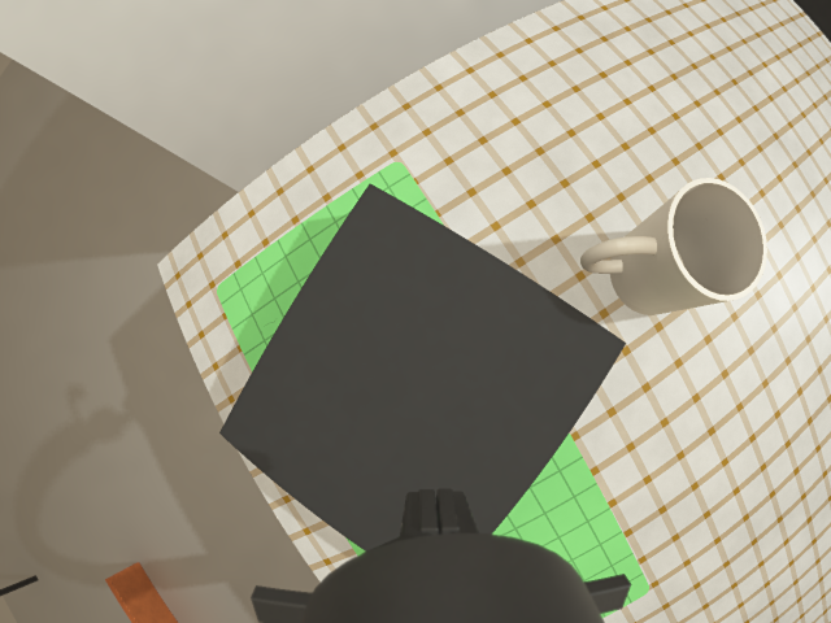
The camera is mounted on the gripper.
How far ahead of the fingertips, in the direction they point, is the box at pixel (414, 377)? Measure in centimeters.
11.8 centimeters.
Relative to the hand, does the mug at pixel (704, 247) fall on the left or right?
Right.
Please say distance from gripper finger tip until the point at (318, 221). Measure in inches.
10.4 inches.
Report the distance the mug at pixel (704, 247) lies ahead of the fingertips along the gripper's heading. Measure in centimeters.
11.1 centimeters.
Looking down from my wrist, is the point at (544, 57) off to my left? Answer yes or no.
No.
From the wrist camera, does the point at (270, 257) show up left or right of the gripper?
Left.
